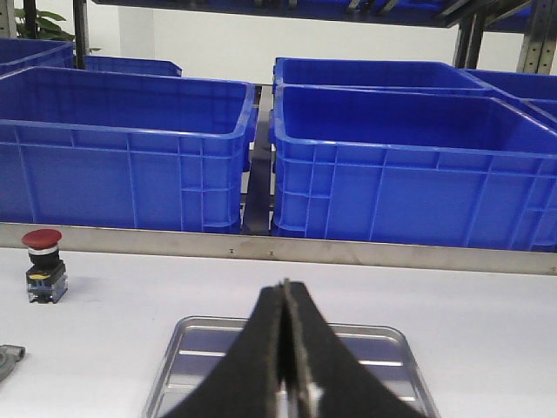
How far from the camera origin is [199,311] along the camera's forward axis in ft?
1.552

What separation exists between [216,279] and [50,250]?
188 mm

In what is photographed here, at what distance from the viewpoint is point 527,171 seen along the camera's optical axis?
52.6 cm

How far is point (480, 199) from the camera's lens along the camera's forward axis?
0.547 meters

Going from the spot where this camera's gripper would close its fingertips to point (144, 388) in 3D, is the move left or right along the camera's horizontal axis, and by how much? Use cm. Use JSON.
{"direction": "left", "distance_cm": 11.7}

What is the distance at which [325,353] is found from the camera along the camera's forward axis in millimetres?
80

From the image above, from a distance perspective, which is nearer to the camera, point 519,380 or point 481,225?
point 519,380

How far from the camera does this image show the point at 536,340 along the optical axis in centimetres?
45.6

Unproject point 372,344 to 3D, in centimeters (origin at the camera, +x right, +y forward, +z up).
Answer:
(9.0, 43.1, -14.5)

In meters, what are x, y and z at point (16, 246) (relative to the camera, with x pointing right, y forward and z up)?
(-0.363, 0.589, -0.063)

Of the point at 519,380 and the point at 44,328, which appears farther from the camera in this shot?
the point at 44,328

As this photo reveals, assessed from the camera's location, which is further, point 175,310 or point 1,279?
point 1,279

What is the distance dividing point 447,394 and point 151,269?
36.8 cm

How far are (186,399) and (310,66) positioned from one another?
3.224 feet

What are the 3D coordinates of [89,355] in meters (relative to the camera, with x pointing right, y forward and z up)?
(-0.178, 0.397, -0.144)

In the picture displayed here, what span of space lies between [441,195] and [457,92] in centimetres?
31.7

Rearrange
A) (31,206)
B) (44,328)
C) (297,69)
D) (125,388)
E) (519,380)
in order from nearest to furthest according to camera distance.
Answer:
(125,388), (519,380), (44,328), (31,206), (297,69)

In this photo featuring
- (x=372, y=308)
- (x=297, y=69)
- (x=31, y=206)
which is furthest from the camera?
(x=297, y=69)

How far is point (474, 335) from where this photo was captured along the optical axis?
0.459 metres

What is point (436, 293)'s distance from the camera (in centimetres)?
53.4

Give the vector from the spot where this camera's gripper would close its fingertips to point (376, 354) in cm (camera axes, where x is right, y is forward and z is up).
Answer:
(9.1, 29.9, -11.8)

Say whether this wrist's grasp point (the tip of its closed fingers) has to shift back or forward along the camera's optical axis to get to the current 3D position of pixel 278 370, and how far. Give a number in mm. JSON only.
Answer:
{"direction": "back", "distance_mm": 39}

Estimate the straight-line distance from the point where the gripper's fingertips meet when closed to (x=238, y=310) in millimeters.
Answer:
377

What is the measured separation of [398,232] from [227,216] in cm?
23.2

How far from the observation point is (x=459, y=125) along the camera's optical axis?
0.781 meters

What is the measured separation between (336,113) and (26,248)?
53.3 cm

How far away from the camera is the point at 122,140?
52.6cm
